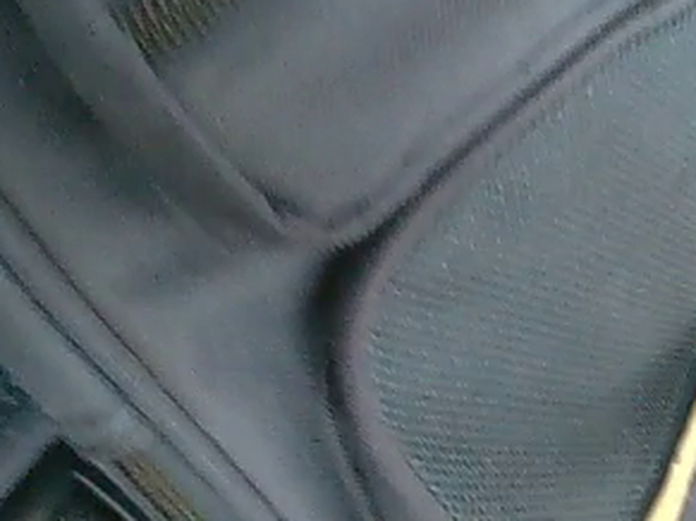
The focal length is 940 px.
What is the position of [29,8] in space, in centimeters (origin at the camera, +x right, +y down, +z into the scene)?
(-3.3, -2.6, 9.8)

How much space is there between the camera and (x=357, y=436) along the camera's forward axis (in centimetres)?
14.6

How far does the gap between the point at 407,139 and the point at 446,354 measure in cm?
4.0

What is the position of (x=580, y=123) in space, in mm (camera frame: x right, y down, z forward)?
(44, -26, 175)

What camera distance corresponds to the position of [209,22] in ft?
0.369

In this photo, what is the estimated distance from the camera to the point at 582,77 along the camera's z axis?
0.564 feet

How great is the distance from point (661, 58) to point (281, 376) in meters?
0.110

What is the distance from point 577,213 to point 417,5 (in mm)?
63

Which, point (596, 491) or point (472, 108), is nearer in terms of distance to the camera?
point (472, 108)

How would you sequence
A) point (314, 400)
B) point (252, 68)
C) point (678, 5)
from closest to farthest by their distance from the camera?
point (252, 68), point (314, 400), point (678, 5)

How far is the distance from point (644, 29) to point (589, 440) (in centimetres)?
8.7

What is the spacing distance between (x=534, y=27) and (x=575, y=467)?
93 mm

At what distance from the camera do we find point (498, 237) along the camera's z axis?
0.540 ft

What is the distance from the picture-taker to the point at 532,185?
0.169 meters

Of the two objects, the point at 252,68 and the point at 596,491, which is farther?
the point at 596,491

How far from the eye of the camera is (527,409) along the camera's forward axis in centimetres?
18.0

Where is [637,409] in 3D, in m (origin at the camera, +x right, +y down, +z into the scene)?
(0.067, 0.035, 0.213)

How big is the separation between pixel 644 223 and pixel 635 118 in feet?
0.084

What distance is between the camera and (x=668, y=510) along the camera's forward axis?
223 mm

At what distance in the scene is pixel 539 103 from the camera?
164 millimetres

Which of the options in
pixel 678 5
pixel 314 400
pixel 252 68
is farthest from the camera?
pixel 678 5

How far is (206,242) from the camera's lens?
122 millimetres

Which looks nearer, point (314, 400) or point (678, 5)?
point (314, 400)
